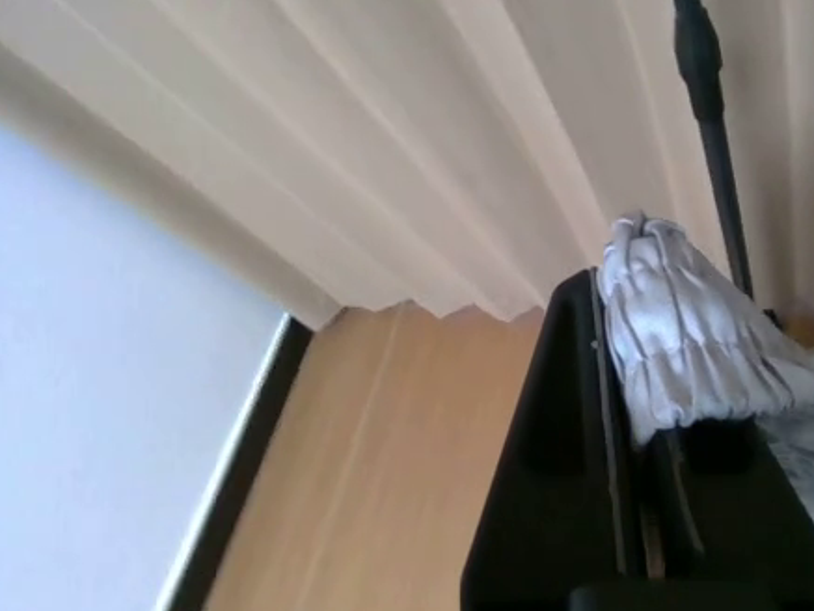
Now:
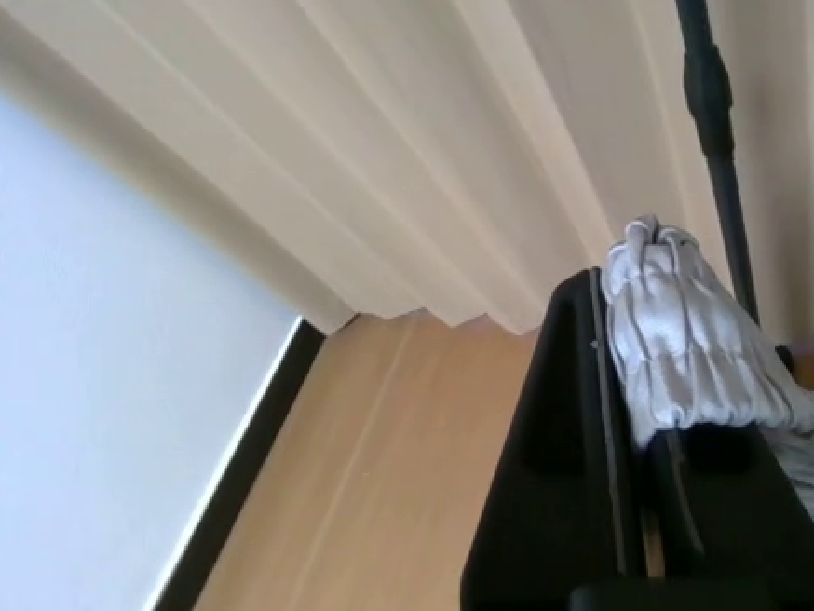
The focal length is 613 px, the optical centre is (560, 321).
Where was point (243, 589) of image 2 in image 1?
[254, 582]
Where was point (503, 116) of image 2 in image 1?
[486, 97]
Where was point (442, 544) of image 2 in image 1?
[449, 528]
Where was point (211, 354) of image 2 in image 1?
[201, 357]
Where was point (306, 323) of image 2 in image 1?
[294, 320]
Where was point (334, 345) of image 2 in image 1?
[323, 340]
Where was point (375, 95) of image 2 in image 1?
[356, 84]
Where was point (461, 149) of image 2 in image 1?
[445, 133]
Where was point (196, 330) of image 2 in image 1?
[184, 334]
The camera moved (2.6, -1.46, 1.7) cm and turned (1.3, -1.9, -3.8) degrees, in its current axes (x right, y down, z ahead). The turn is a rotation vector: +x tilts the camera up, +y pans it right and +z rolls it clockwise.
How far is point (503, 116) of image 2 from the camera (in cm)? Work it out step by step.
In image 1: (486, 97)
Lens distortion: small
Corrected for the turn = (486, 97) rotated by (-1.3, 1.9, 3.8) degrees = (521, 110)
Disparity in x = 521 - 503 = 18 px
Pixels from centre = 521 - 560 = -39 px
Depth = (focal length * move right - pixels from centre * move ahead) / disparity = (613 * 2.6 - (-39) * 1.7) / 18 = (1593.8 - (-66.3)) / 18 = 1660.1 / 18 = 92.2 cm
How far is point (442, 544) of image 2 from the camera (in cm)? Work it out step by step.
In image 1: (449, 528)
Lens distortion: small
Corrected for the turn = (449, 528) rotated by (-1.3, 1.9, 3.8) degrees = (455, 535)
Disparity in x = 455 - 442 = 13 px
Pixels from centre = 455 - 560 = -105 px
Depth = (focal length * move right - pixels from centre * move ahead) / disparity = (613 * 2.6 - (-105) * 1.7) / 13 = (1593.8 - (-178.5)) / 13 = 1772.3 / 13 = 136.3 cm
